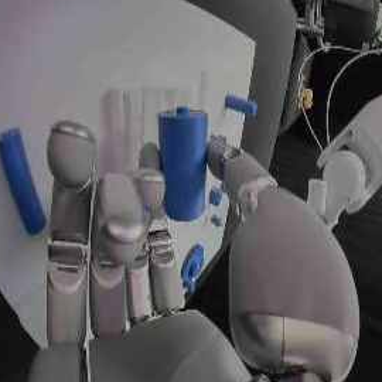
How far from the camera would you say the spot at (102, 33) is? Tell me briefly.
About 0.10 meters.
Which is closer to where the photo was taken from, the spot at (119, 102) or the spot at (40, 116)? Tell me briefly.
The spot at (40, 116) is nearer the lens.
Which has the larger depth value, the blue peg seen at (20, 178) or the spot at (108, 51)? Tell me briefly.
I'd go with the spot at (108, 51).
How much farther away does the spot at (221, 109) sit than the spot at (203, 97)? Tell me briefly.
Around 0.04 meters, I think.
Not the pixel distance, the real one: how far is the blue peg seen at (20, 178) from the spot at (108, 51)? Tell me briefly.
Estimated: 0.09 meters.
